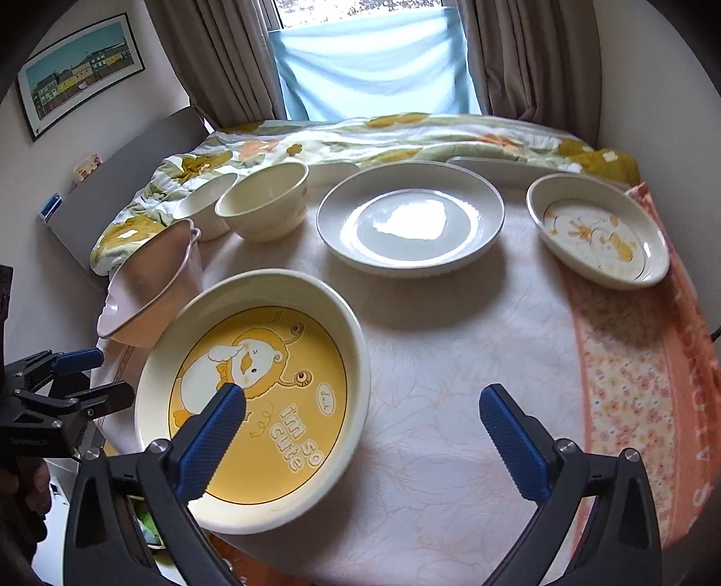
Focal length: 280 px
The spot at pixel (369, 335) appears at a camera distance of eight inches.
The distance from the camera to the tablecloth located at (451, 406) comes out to six inches.
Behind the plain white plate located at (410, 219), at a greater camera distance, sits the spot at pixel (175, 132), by twenty-nine inches.
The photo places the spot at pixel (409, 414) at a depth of six inches.
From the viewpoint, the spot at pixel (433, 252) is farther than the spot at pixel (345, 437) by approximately four inches.
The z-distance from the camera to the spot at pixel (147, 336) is eight inches.
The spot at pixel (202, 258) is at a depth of thirteen inches.
